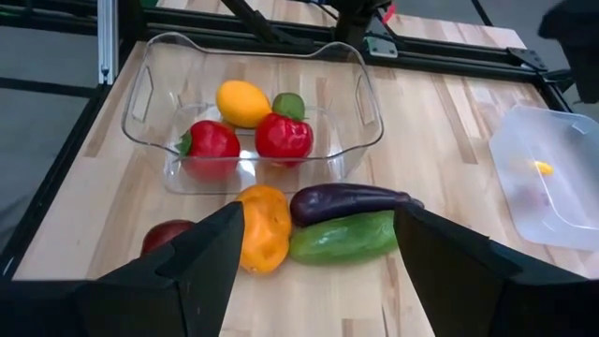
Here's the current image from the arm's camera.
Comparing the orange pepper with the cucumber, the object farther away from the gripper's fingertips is the cucumber.
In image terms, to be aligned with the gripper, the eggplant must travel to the left.
